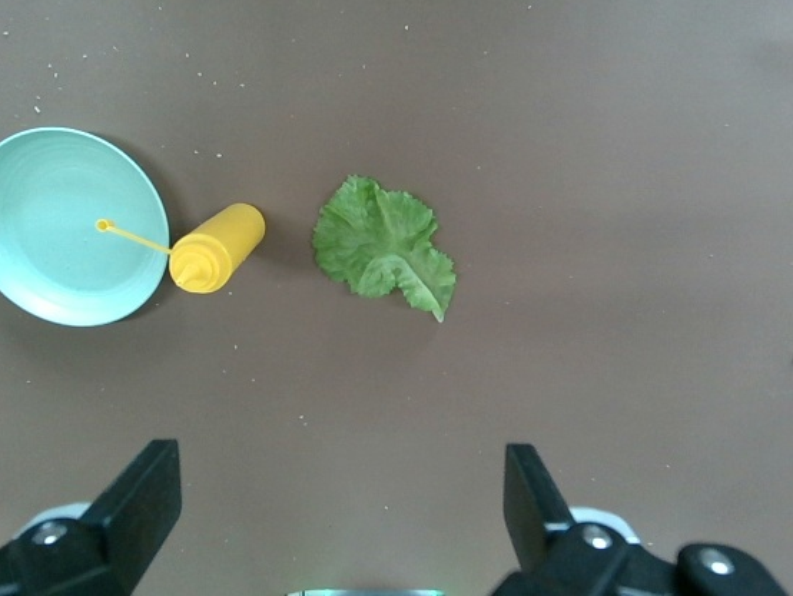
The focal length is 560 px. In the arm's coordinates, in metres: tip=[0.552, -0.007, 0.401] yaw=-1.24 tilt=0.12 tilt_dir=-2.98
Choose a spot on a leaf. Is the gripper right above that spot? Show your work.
Leaf: pixel (372, 231)
Where the gripper would land: (377, 222)
Error right in the image: about -0.004 m
Error up in the image: about -0.008 m
Image right, in the arm's axes = (cos(yaw), sin(yaw)) = (cos(-1.24), sin(-1.24)) = (0.325, -0.946)
Image up, in the arm's axes = (-sin(yaw), cos(yaw)) = (0.946, 0.325)
Move = error right * image right + error up * image up = -0.004 * (0.325, -0.946) + (-0.008) * (0.946, 0.325) = (-0.009, 0.001) m
New position = tip + move = (0.552, -0.007) + (-0.009, 0.001) = (0.543, -0.006) m
Distance to move = sqrt((-0.009)^2 + 0.001^2) = 0.009 m
Lined up (within 0.02 m)? 0.009 < 0.02, so yes
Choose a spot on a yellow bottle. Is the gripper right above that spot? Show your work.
Yellow bottle: pixel (206, 255)
Where the gripper would land: (377, 222)
Error right in the image: about -0.123 m
Error up in the image: about 0.002 m
Image right, in the arm's axes = (cos(yaw), sin(yaw)) = (cos(-1.24), sin(-1.24)) = (0.325, -0.946)
Image up, in the arm's axes = (-sin(yaw), cos(yaw)) = (0.946, 0.325)
Move = error right * image right + error up * image up = -0.123 * (0.325, -0.946) + 0.002 * (0.946, 0.325) = (-0.038, 0.117) m
New position = tip + move = (0.552, -0.007) + (-0.038, 0.117) = (0.514, 0.110) m
Distance to move = sqrt((-0.038)^2 + 0.117^2) = 0.123 m
Lined up (within 0.02 m)? 0.123 >= 0.02, so no
